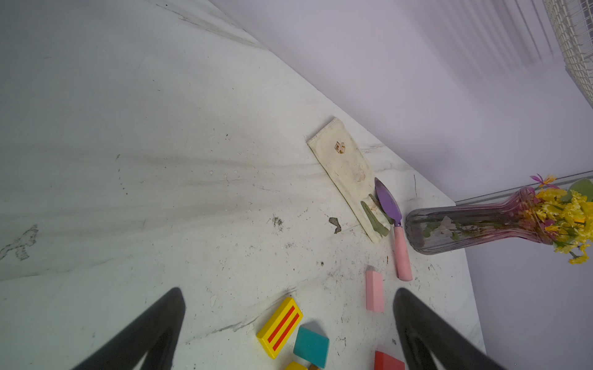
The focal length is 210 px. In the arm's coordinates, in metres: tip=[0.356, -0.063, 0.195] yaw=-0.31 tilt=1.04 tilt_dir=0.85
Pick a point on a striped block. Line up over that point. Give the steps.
Striped block: at (281, 325)
Going straight down, the gripper lands at: (197, 295)
Offset right in the image ~ 0.099 m
Offset up in the image ~ -0.032 m
Image right, in the arm's axes = (cos(yaw), sin(yaw)) = (cos(-0.31), sin(-0.31)) = (0.952, -0.305)
Image up, in the arm's axes = (-sin(yaw), cos(yaw)) = (0.305, 0.952)
Move = offset right * image right + offset up * image up = 0.099 * (0.952, -0.305) + (-0.032) * (0.305, 0.952) = (0.084, -0.061) m
New position = tip + move = (0.356, -0.063) + (0.084, -0.061) = (0.440, -0.124) m
Length of the move = sqrt(0.084**2 + (-0.061)**2) = 0.104 m
Lined up already (within 0.02 m)? 0.104 >= 0.02, so no
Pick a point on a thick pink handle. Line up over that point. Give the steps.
Thick pink handle: at (402, 258)
Going straight down, the gripper lands at: (197, 295)
Offset right in the image ~ 0.382 m
Offset up in the image ~ 0.054 m
Image right, in the arm's axes = (cos(yaw), sin(yaw)) = (cos(-0.31), sin(-0.31)) = (0.952, -0.305)
Image up, in the arm's axes = (-sin(yaw), cos(yaw)) = (0.305, 0.952)
Move = offset right * image right + offset up * image up = 0.382 * (0.952, -0.305) + 0.054 * (0.305, 0.952) = (0.380, -0.065) m
New position = tip + move = (0.356, -0.063) + (0.380, -0.065) = (0.736, -0.128) m
Length of the move = sqrt(0.380**2 + (-0.065)**2) = 0.386 m
Lined up already (within 0.02 m)? 0.386 >= 0.02, so no
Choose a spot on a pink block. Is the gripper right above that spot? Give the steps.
Pink block: at (375, 298)
Going straight down, the gripper lands at: (197, 295)
Offset right in the image ~ 0.288 m
Offset up in the image ~ -0.012 m
Image right, in the arm's axes = (cos(yaw), sin(yaw)) = (cos(-0.31), sin(-0.31)) = (0.952, -0.305)
Image up, in the arm's axes = (-sin(yaw), cos(yaw)) = (0.305, 0.952)
Move = offset right * image right + offset up * image up = 0.288 * (0.952, -0.305) + (-0.012) * (0.305, 0.952) = (0.271, -0.099) m
New position = tip + move = (0.356, -0.063) + (0.271, -0.099) = (0.627, -0.162) m
Length of the move = sqrt(0.271**2 + (-0.099)**2) = 0.289 m
Lined up (within 0.02 m)? 0.289 >= 0.02, so no
